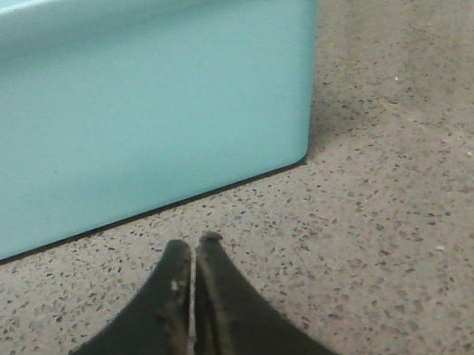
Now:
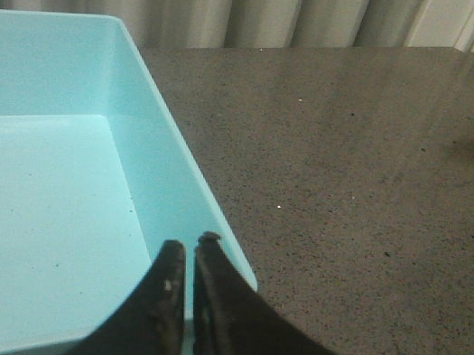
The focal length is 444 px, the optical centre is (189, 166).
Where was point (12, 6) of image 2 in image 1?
out of view
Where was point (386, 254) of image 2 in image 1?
out of view
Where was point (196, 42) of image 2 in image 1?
out of view
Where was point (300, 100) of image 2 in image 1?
out of view
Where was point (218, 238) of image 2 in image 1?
moved
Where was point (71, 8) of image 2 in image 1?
out of view
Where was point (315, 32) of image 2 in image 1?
out of view
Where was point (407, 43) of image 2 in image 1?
out of view
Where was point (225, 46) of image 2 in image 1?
out of view
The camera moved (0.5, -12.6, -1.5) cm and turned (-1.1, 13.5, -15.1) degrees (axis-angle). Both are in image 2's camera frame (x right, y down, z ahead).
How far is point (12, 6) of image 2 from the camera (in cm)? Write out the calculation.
In image 1: out of view, so can't triangulate
Depth: about 53.6 cm
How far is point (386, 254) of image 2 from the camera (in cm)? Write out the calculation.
In image 1: out of view, so can't triangulate
Depth: about 35.9 cm
